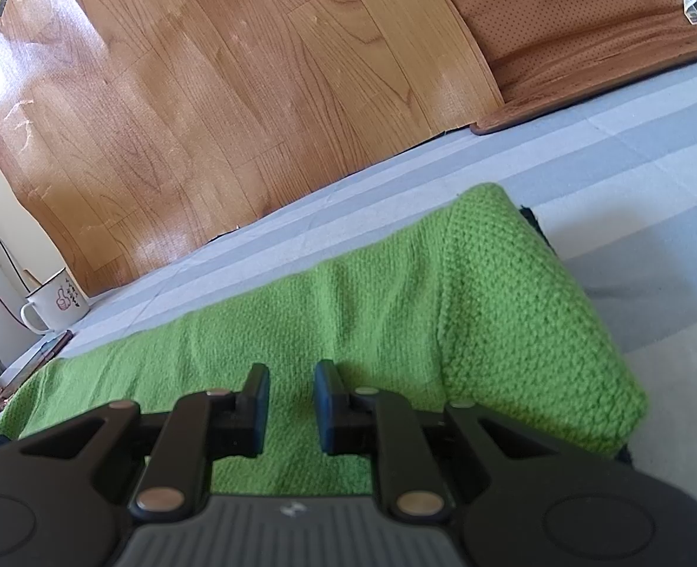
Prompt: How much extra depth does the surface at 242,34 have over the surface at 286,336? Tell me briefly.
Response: 231 mm, approximately.

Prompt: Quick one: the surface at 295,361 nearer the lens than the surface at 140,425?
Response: No.

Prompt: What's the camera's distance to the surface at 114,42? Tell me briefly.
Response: It's about 414 mm away.

